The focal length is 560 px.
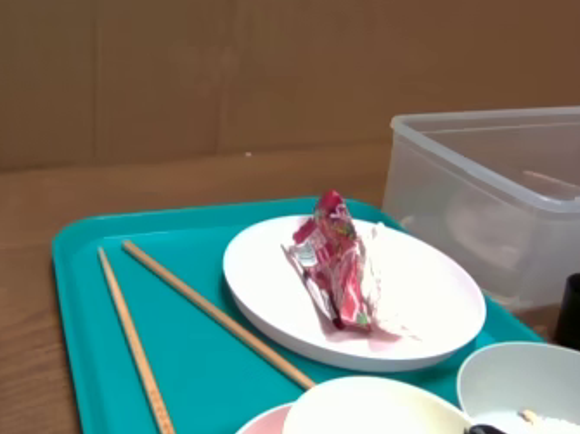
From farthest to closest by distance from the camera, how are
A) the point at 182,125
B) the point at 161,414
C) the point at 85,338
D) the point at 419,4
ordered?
the point at 419,4 → the point at 182,125 → the point at 85,338 → the point at 161,414

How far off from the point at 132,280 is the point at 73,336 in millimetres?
85

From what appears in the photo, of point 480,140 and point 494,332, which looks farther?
point 480,140

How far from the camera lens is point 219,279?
428 mm

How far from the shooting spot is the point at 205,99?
0.629 m

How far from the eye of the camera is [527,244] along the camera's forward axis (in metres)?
0.428

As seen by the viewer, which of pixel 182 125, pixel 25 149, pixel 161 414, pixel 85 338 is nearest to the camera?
pixel 161 414

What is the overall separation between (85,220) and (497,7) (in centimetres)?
59.4

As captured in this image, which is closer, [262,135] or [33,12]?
[33,12]

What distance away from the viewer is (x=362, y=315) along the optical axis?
1.283ft

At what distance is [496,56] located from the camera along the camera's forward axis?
81.2 cm

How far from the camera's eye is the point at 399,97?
2.512ft

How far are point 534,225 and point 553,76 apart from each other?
0.545 m

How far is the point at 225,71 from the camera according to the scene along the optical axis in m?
0.626

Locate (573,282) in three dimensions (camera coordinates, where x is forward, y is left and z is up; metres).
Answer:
(0.426, -0.193, -0.047)

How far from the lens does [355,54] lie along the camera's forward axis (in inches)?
27.58

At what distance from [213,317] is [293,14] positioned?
15.21 inches

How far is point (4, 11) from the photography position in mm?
485

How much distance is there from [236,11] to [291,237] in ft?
0.894

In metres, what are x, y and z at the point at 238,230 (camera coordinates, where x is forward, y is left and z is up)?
(0.503, 0.047, -0.013)

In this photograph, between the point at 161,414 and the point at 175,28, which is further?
the point at 175,28

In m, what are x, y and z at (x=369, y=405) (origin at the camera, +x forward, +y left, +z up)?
(0.233, -0.032, -0.077)

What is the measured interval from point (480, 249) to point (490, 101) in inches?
17.46
